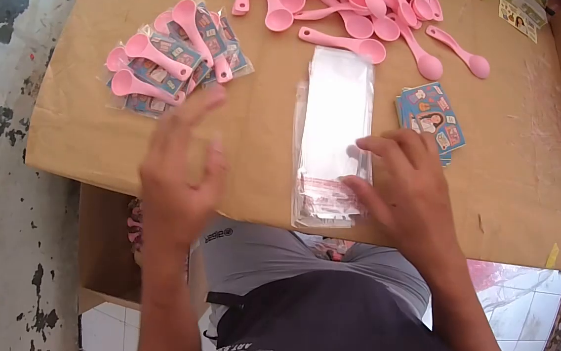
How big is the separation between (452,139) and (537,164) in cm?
17.7

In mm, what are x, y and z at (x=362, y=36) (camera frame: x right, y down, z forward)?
(104, -181, 353)

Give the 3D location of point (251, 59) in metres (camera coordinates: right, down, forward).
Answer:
(-0.038, -0.151, 0.375)

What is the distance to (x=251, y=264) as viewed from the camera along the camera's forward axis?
54.7 centimetres

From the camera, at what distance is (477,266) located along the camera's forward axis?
0.58 meters

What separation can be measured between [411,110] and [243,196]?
23.4 centimetres

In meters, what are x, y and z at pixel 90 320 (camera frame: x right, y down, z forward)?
(-1.057, 0.770, 1.291)

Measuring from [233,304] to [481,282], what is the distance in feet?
1.88

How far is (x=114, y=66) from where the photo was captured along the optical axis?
1.169ft

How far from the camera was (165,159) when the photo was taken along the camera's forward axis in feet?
0.78

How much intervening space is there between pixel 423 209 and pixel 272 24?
287 mm

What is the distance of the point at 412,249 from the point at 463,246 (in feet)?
0.43

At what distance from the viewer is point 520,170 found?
0.34 meters

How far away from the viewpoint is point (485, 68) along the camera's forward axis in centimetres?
35.4

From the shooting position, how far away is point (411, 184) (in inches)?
10.35

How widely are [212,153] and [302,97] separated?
0.14 meters

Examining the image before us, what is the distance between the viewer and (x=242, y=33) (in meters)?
0.38

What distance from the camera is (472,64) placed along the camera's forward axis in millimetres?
357
